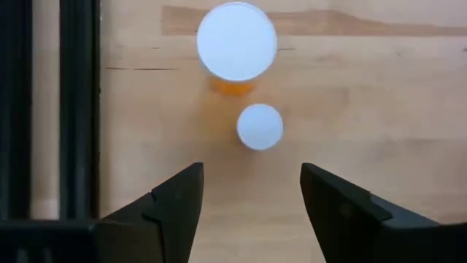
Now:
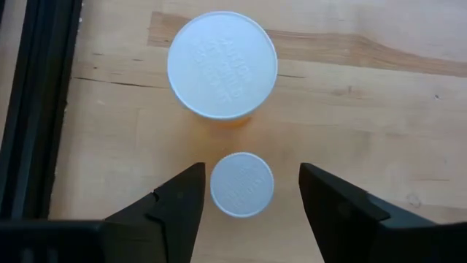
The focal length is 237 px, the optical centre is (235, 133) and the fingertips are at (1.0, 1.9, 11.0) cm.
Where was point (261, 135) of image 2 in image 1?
[264, 99]
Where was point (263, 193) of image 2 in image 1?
[276, 131]
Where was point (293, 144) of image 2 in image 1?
[290, 103]
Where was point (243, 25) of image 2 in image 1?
[251, 11]
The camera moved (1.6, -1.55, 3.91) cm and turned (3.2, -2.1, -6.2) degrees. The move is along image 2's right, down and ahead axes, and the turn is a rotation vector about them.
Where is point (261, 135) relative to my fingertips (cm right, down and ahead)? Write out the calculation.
In image 1: (264, 99)
Lens distortion: small
Corrected for the turn = (264, 99) rotated by (-3.2, 2.1, 6.2) degrees = (275, 116)
Parallax in y = 116 - 135 = -19 px
Pixels from centre = 116 - 133 = -17 px
Depth = (focal length * move down - pixels from centre * move ahead) / parallax = (237 * (-1.55) - (-17) * 3.91) / (-19) = (-367.35 - (-66.47)) / (-19) = -300.88 / (-19) = 15.8 cm
Right of the camera = (x - centre x) * depth / focal length = (261 - 235) * 15.8 / 237 = 1.7 cm
Down from the camera = (y - centre y) * depth / focal length = (135 - 133) * 15.8 / 237 = 0.1 cm
Offset = (right, down, depth) - fingertips = (1.7, 0.1, 15.8) - (1.0, 1.9, 11.0) = (0.7, -1.8, 4.8) cm
Would closing now pinch that exact spot? no
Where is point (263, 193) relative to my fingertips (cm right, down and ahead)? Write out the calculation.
In image 1: (276, 131)
Lens distortion: small
Corrected for the turn = (276, 131) rotated by (-3.2, 2.1, 6.2) degrees = (284, 149)
Parallax in y = 149 - 193 = -44 px
Pixels from centre = 149 - 133 = 16 px
Depth = (focal length * move down - pixels from centre * move ahead) / parallax = (237 * (-1.55) - 16 * 3.91) / (-44) = (-367.35 - 62.56) / (-44) = -429.91 / (-44) = 9.8 cm
Right of the camera = (x - centre x) * depth / focal length = (263 - 235) * 9.8 / 237 = 1.2 cm
Down from the camera = (y - centre y) * depth / focal length = (193 - 133) * 9.8 / 237 = 2.5 cm
Offset = (right, down, depth) - fingertips = (1.2, 2.5, 9.8) - (1.0, 1.9, 11.0) = (0.2, 0.6, -1.2) cm
Would closing now pinch that exact spot? yes
